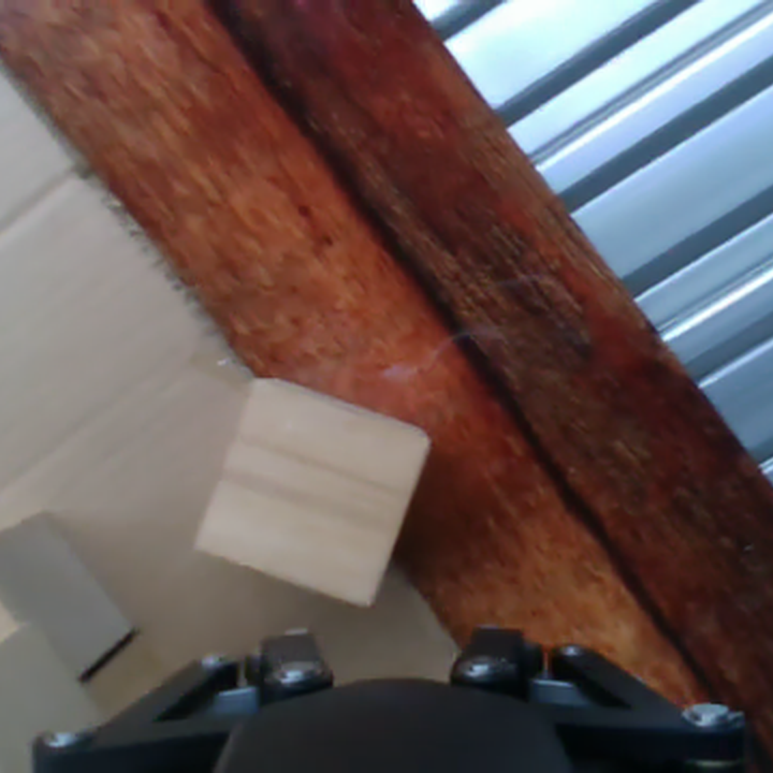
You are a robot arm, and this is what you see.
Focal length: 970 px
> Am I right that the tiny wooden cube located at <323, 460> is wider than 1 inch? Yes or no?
yes
